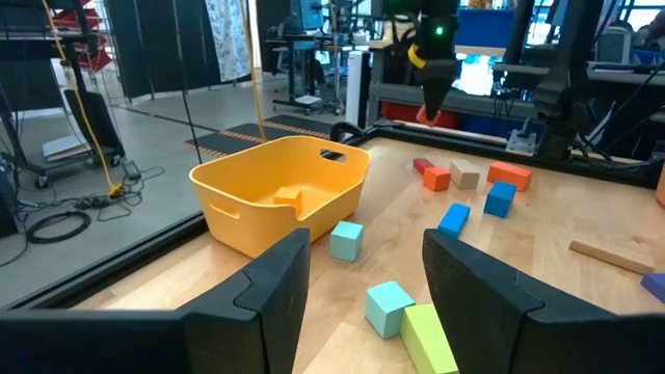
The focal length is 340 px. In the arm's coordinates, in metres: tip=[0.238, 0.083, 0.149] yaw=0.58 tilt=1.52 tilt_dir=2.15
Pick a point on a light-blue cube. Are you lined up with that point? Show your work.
Light-blue cube: at (389, 299)
Spot straight below the gripper: below the picture
Offset right in the picture ≈ 0.039 m
Offset up in the picture ≈ 0.127 m
Picture right, in the arm's axes = (cos(yaw), sin(yaw)) = (cos(0.58), sin(0.58)) = (0.836, 0.548)
Picture up, in the arm's axes = (-sin(yaw), cos(yaw)) = (-0.548, 0.836)
Move = offset right · picture right + offset up · picture up = 0.039 · (0.836, 0.548) + 0.127 · (-0.548, 0.836) = (-0.037, 0.128) m
New position = tip + move = (0.238, 0.083) + (-0.037, 0.128) = (0.201, 0.211) m
Length of the move = √((-0.037)² + 0.128²) = 0.133 m
Lined up (within 0.02 m)? 0.133 ≥ 0.02, so no
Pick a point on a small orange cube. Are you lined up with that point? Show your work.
Small orange cube: at (289, 195)
Spot straight below the gripper: below the picture
Offset right in the picture ≈ -0.072 m
Offset up in the picture ≈ 0.350 m
Picture right, in the arm's axes = (cos(yaw), sin(yaw)) = (cos(0.58), sin(0.58)) = (0.836, 0.548)
Picture up, in the arm's axes = (-sin(yaw), cos(yaw)) = (-0.548, 0.836)
Move = offset right · picture right + offset up · picture up = -0.072 · (0.836, 0.548) + 0.350 · (-0.548, 0.836) = (-0.252, 0.253) m
New position = tip + move = (0.238, 0.083) + (-0.252, 0.253) = (-0.014, 0.336) m
Length of the move = √((-0.252)² + 0.253²) = 0.357 m
Lined up (within 0.02 m)? 0.357 ≥ 0.02, so no
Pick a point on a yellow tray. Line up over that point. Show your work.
Yellow tray: at (239, 181)
Spot straight below the gripper: below the picture
Offset right in the picture ≈ -0.131 m
Offset up in the picture ≈ 0.312 m
Picture right, in the arm's axes = (cos(yaw), sin(yaw)) = (cos(0.58), sin(0.58)) = (0.836, 0.548)
Picture up, in the arm's axes = (-sin(yaw), cos(yaw)) = (-0.548, 0.836)
Move = offset right · picture right + offset up · picture up = -0.131 · (0.836, 0.548) + 0.312 · (-0.548, 0.836) = (-0.280, 0.189) m
New position = tip + move = (0.238, 0.083) + (-0.280, 0.189) = (-0.042, 0.272) m
Length of the move = √((-0.280)² + 0.189²) = 0.338 m
Already lined up (within 0.02 m)? 0.338 ≥ 0.02, so no
